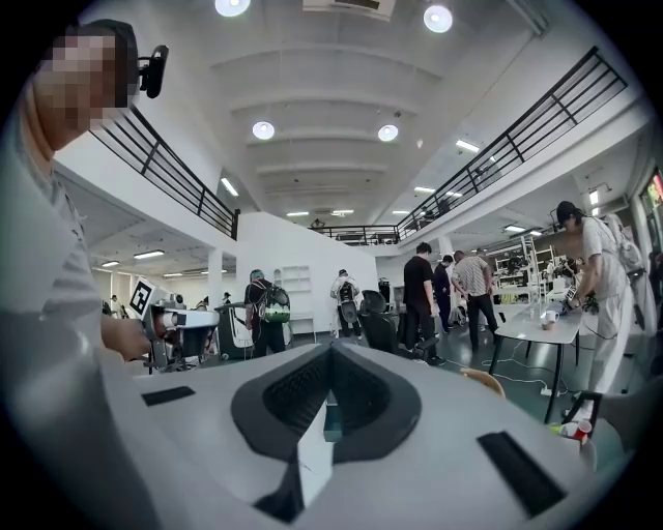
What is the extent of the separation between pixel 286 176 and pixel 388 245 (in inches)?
205.63

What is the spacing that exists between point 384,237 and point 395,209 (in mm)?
2891

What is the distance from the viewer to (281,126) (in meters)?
3.905

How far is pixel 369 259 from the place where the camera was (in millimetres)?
4372

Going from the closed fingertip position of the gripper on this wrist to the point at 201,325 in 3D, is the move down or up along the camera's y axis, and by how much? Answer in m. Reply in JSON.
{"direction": "down", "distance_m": 0.044}

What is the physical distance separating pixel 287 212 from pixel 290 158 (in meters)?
3.643

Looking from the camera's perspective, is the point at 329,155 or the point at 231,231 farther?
the point at 329,155

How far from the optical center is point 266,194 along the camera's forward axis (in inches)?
275.34

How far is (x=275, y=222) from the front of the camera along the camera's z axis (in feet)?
14.031

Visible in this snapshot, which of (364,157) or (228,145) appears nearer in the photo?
(228,145)

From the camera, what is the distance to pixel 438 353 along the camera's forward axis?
2.061 meters

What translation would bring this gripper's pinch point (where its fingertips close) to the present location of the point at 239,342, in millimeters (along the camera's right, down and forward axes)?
(-1725, 1377, 2414)

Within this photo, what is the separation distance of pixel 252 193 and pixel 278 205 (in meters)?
2.547

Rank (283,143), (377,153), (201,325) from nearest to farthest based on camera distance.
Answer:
(201,325) → (283,143) → (377,153)

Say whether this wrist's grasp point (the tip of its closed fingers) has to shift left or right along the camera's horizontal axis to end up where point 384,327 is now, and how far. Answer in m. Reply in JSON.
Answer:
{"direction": "right", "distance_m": 0.401}

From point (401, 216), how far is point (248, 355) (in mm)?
9922

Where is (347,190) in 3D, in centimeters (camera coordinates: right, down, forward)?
(76.5, -374.0, 731.6)

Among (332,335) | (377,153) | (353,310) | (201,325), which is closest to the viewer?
(201,325)

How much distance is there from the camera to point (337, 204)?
8.330 m

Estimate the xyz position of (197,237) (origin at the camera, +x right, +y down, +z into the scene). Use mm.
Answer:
(-2634, -558, 2478)

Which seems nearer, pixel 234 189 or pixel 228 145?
pixel 228 145

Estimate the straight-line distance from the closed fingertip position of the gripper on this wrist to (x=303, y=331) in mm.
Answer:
4295

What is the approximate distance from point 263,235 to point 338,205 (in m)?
5.460

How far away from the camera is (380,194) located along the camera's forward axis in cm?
727.6

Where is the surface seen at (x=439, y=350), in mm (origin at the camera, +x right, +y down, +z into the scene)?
(1815, 1426, 2147)

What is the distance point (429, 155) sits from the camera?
380.4 cm

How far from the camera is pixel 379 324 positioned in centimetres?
113.8
